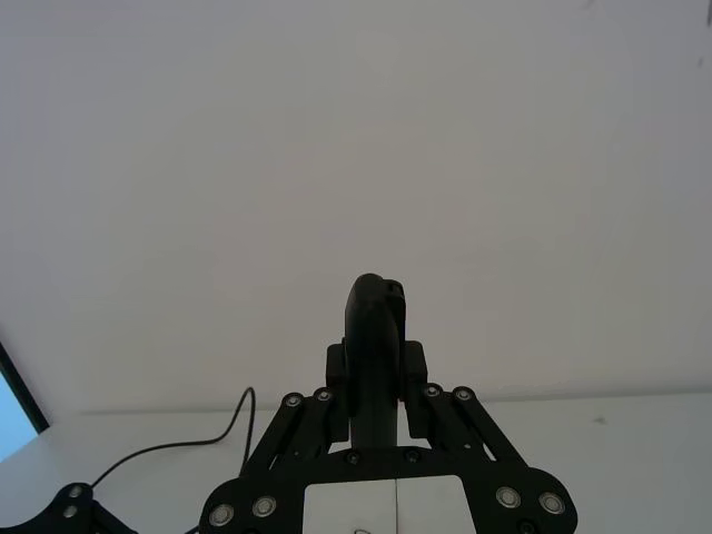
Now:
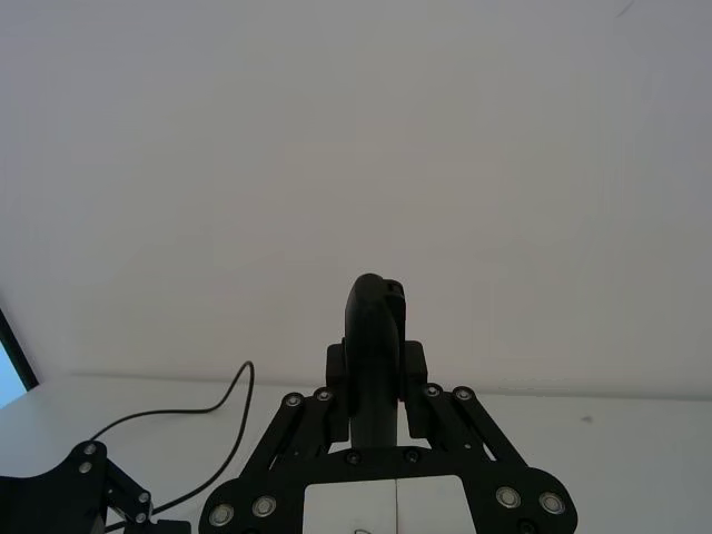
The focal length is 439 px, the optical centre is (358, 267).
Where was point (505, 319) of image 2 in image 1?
[503, 325]
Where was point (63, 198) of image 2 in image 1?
[58, 240]
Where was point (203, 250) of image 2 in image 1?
[197, 280]
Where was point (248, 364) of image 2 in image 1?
[250, 390]
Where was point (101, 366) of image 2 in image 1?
[107, 404]
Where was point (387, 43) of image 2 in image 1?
[358, 62]
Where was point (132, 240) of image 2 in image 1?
[127, 276]
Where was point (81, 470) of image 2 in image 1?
[66, 514]
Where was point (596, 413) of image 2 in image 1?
[605, 413]
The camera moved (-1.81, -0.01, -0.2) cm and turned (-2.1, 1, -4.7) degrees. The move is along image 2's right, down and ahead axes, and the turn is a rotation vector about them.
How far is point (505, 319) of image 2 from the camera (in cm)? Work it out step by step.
In image 1: (503, 325)
Lens distortion: small
With the camera's turn undone = (503, 325) rotated by (2.1, -1, 4.7) degrees = (489, 320)
Parallax in x = 489 - 505 = -16 px
Pixels from centre = 489 - 358 = 131 px
Depth = (focal length * move right - pixels from centre * move ahead) / parallax = (439 * (-1.81) - 131 * (-0.2)) / (-16) = (-794.59 - (-26.2)) / (-16) = -768.39 / (-16) = 48.0 cm
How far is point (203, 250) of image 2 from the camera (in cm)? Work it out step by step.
In image 1: (197, 280)
Lens distortion: small
With the camera's turn undone = (197, 280) rotated by (2.1, -1, 4.7) degrees = (188, 250)
Parallax in x = 188 - 203 = -15 px
Pixels from centre = 188 - 358 = -170 px
Depth = (focal length * move right - pixels from centre * move ahead) / parallax = (439 * (-1.81) - (-170) * (-0.2)) / (-15) = (-794.59 - 34) / (-15) = -828.59 / (-15) = 55.2 cm
